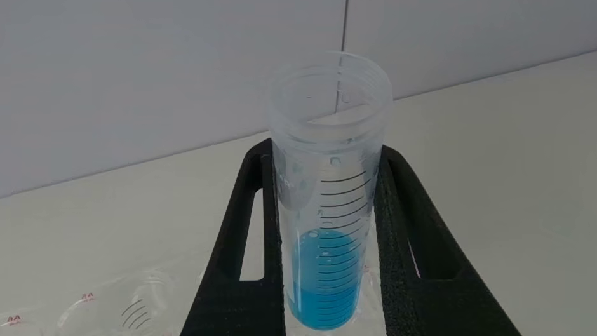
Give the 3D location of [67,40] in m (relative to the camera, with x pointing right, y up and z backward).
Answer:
(-0.169, 0.093, -0.295)

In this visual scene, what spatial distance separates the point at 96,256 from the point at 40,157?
106 millimetres

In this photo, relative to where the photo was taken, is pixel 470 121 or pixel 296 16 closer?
pixel 296 16

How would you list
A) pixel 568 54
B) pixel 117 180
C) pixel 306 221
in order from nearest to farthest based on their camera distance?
pixel 306 221 < pixel 117 180 < pixel 568 54

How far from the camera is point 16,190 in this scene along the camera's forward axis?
361 millimetres

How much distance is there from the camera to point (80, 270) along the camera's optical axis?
310 millimetres

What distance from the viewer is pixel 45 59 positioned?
297 millimetres

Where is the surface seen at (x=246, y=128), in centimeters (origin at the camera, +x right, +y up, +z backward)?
(-5.2, 4.0, -41.1)

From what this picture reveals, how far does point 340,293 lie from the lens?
0.450 feet

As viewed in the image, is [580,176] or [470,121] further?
[470,121]

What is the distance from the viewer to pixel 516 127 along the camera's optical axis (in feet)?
1.422

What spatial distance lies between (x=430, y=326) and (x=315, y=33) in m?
0.333

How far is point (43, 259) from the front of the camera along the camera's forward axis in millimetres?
317

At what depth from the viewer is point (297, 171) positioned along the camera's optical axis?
0.111 metres

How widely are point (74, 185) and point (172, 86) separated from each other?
0.432ft

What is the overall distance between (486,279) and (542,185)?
126 millimetres

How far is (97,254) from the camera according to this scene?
0.321m

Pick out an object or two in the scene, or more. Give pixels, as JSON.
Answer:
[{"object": "clear plastic tube rack", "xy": [48, 335]}]
